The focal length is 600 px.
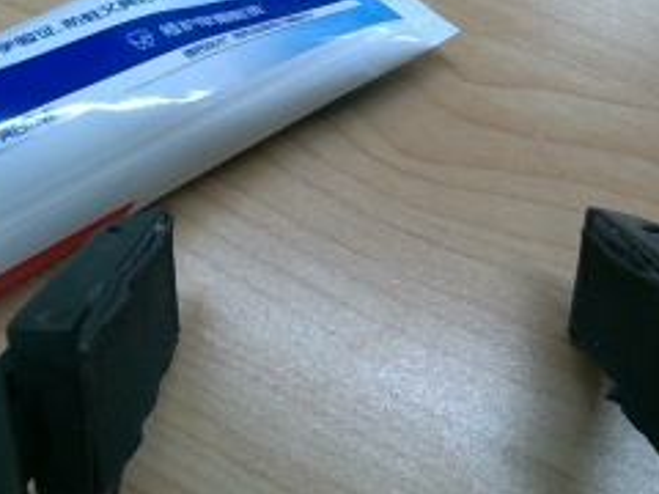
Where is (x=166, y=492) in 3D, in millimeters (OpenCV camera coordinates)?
(-26, 39, 96)

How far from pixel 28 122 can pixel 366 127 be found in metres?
0.066

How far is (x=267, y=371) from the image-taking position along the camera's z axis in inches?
4.10

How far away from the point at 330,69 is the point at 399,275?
43 millimetres

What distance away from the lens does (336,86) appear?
0.390 ft

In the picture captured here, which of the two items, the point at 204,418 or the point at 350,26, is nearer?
the point at 204,418

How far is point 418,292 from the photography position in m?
0.111

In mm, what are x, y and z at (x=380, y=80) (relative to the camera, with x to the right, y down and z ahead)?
(11, -37, 133)

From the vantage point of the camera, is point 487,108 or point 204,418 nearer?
point 204,418

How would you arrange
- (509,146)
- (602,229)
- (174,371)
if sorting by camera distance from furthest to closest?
1. (509,146)
2. (174,371)
3. (602,229)

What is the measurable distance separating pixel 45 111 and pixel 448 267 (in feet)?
0.247

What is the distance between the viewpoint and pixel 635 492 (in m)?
0.096

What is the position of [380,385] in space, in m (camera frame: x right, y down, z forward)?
(0.009, 0.023, 0.103)

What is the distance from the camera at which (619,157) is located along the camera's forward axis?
0.405 ft

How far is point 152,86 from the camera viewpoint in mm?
102

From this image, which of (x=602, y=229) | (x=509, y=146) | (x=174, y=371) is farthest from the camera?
(x=509, y=146)

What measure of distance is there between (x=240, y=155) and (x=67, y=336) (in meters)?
0.070

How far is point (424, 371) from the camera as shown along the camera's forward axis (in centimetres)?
10.4

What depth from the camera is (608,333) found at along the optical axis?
83mm

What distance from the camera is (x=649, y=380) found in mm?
76

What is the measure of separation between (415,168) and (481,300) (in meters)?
0.030

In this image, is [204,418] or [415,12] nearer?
[204,418]

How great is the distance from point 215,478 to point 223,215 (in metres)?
0.048
